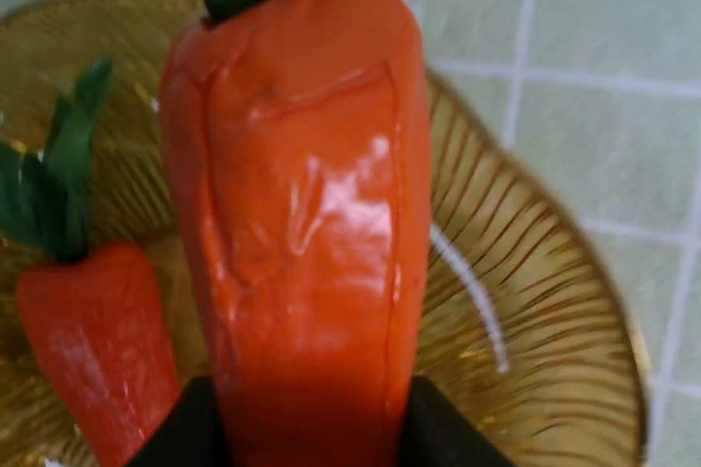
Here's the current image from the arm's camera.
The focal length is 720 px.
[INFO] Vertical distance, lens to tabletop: 21 cm
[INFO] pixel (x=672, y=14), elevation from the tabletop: 0 cm
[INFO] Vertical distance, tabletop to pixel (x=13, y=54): 4 cm
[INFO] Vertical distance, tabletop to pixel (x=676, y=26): 0 cm
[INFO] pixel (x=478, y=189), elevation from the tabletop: 2 cm
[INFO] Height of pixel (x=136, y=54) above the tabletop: 3 cm
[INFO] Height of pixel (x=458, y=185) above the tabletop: 2 cm
